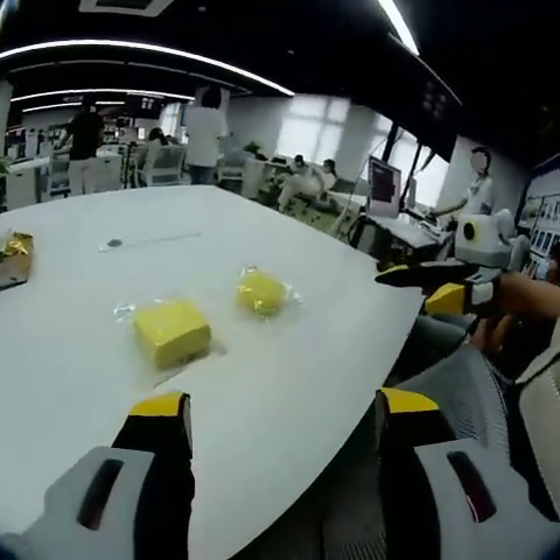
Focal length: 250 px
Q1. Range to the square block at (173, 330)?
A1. 10.9 inches.

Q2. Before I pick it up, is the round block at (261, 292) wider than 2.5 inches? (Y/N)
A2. Y.

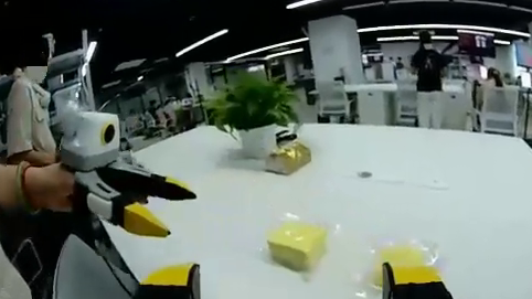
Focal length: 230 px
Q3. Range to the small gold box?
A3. 29.4 inches.

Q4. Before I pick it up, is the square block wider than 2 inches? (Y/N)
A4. Y.

